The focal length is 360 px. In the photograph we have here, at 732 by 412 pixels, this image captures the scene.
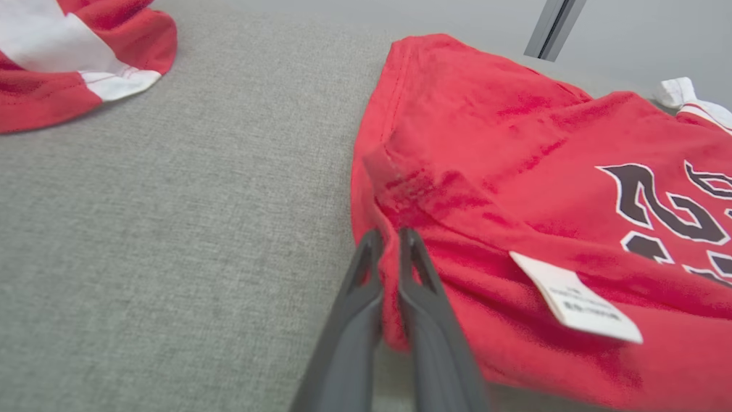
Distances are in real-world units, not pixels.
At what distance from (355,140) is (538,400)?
5.89 inches

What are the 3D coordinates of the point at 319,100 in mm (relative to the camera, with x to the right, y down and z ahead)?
(-28, -65, 225)

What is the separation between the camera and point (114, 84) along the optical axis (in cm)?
19.9

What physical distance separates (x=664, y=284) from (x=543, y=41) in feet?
2.141

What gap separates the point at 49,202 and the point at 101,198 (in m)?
0.019

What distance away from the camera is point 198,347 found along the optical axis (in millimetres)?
122

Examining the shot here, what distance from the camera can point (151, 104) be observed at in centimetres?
20.4

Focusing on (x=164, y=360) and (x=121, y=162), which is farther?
(x=121, y=162)

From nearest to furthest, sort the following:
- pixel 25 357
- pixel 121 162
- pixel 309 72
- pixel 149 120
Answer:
1. pixel 25 357
2. pixel 121 162
3. pixel 149 120
4. pixel 309 72

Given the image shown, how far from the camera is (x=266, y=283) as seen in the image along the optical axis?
0.453 ft

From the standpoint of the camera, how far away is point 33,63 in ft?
0.603

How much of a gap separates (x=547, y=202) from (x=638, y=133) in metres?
0.133

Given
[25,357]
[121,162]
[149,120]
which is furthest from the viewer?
[149,120]

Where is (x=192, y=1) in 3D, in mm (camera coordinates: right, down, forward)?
(-157, -186, 336)

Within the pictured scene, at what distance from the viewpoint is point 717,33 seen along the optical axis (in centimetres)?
56.4

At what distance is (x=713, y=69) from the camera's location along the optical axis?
1.983 ft

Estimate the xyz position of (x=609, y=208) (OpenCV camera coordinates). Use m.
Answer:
(0.127, 0.001, 0.171)

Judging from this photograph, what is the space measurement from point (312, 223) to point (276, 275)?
0.094 feet

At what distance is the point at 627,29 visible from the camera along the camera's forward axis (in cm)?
59.4

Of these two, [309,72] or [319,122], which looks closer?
[319,122]

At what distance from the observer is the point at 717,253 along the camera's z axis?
0.165 metres

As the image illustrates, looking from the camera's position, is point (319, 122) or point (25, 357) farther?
point (319, 122)

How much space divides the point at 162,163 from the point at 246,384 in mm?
111
